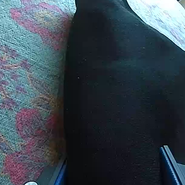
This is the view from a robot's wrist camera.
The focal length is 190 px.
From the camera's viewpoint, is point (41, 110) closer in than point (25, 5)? yes
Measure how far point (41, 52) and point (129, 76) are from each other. Around 2.9 inches.
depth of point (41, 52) Close to 5.7 inches.
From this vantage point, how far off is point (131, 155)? Around 3.5 inches.
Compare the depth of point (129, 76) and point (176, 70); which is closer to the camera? Point (129, 76) is closer.
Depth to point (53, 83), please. 5.4 inches, roughly.
